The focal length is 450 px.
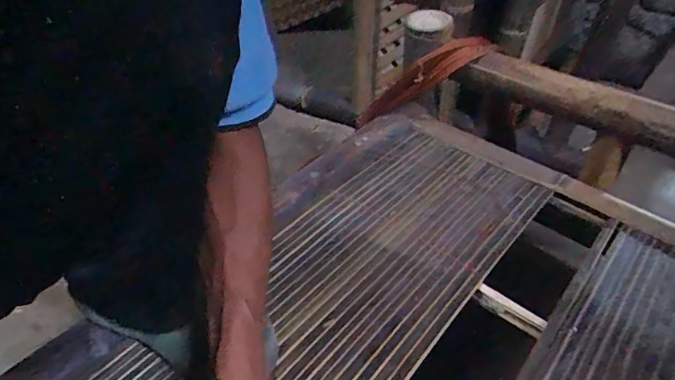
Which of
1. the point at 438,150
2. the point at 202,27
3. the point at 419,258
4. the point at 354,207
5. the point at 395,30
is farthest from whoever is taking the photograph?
the point at 395,30

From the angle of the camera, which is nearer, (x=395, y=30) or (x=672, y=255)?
(x=672, y=255)

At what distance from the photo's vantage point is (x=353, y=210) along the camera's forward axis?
0.617m

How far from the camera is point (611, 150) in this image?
61.8 centimetres

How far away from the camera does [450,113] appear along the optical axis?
31.06 inches

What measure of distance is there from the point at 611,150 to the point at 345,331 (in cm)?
43.8

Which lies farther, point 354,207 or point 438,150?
point 438,150

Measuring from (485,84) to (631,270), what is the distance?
37.2 cm

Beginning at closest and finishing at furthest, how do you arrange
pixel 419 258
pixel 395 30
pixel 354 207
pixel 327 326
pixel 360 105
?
pixel 327 326 → pixel 419 258 → pixel 354 207 → pixel 395 30 → pixel 360 105

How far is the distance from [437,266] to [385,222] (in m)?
0.095

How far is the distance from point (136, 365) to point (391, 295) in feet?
0.899

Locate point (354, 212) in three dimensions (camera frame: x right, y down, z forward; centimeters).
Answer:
(2.2, 3.0, 61.5)

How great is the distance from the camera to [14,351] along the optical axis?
80.2 cm

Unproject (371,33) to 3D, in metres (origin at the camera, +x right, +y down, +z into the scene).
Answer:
(0.090, -0.412, 1.194)

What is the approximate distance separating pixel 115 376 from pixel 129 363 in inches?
0.62

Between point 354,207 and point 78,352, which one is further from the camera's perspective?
point 354,207

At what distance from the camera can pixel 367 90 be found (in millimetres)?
1230

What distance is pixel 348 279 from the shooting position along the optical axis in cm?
53.5

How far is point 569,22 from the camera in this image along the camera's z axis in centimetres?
79.1

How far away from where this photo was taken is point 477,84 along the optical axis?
2.616 ft

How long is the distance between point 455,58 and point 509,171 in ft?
0.620

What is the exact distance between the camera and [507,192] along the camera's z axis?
633 mm

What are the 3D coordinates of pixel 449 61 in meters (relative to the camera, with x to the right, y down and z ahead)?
(0.172, -0.196, 0.693)
